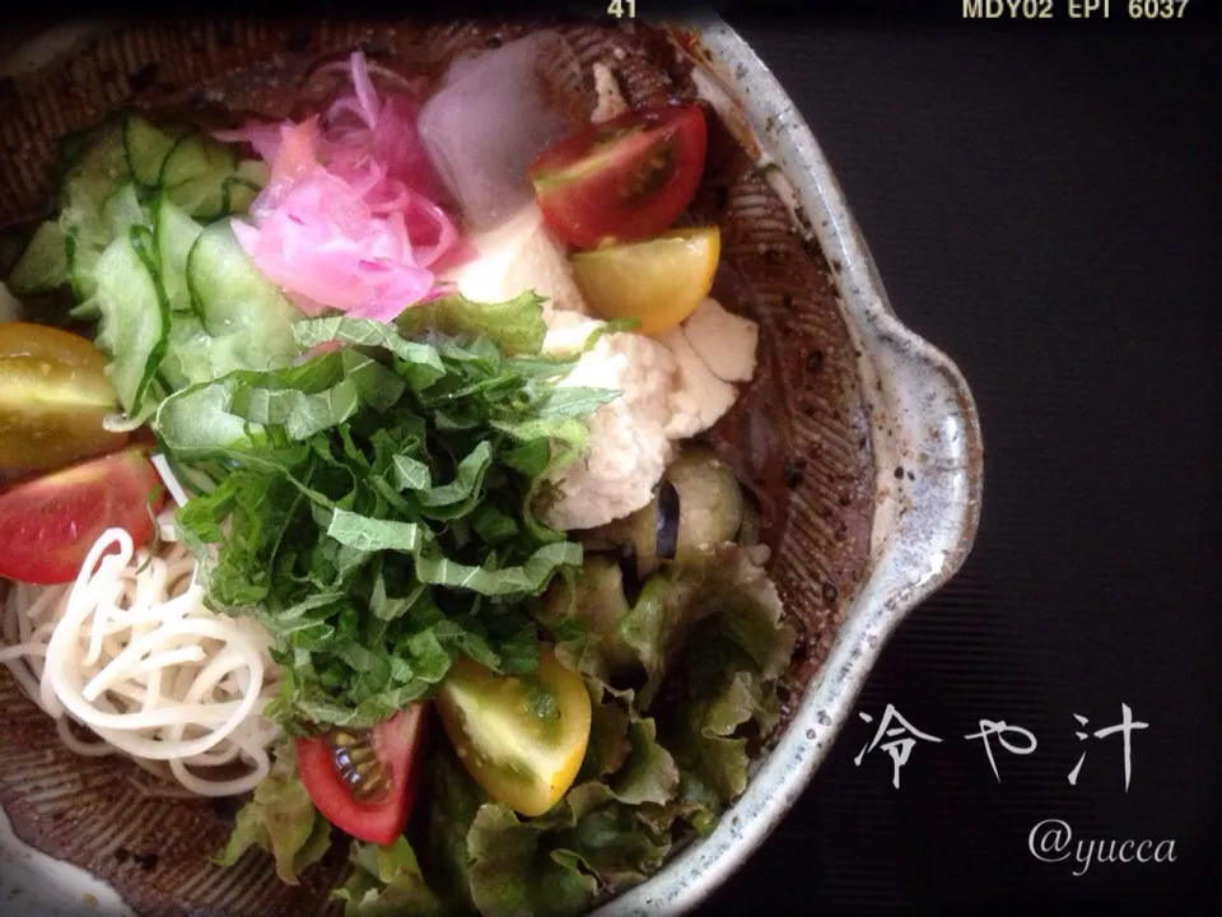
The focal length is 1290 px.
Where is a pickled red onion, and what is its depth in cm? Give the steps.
Position in the image: (350, 206)
Edge pixels: (353, 54), (368, 316)
Span in pixels = √((368 - 353)² + (316 - 54)²) = 262 px
Actual span ≈ 4.7 cm
Distance from the camera = focal length · actual span / span in pixels = 1290 · 4.7 / 262 = 23.1 cm
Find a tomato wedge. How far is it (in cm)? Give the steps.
Position in the image: (623, 175)
Edge pixels: (544, 213), (707, 135)
Span in pixels = √((707 - 544)² + (213 - 135)²) = 181 px
Actual span ≈ 3.3 cm
Distance from the camera = focal length · actual span / span in pixels = 1290 · 3.3 / 181 = 23.5 cm
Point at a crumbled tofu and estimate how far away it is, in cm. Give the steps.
Position in the image: (643, 404)
Edge pixels: (551, 524), (719, 307)
Span in pixels = √((719 - 551)² + (524 - 307)²) = 274 px
Actual span ≈ 4.9 cm
Distance from the camera = focal length · actual span / span in pixels = 1290 · 4.9 / 274 = 23.1 cm
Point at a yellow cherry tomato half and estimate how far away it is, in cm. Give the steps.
Position in the image: (517, 730)
Edge pixels: (453, 665), (570, 785)
Span in pixels = √((570 - 453)² + (785 - 665)²) = 168 px
Actual span ≈ 2.9 cm
Distance from the camera = focal length · actual span / span in pixels = 1290 · 2.9 / 168 = 22.3 cm
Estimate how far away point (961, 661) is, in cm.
24.0
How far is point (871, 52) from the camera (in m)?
0.237
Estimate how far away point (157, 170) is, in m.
0.235
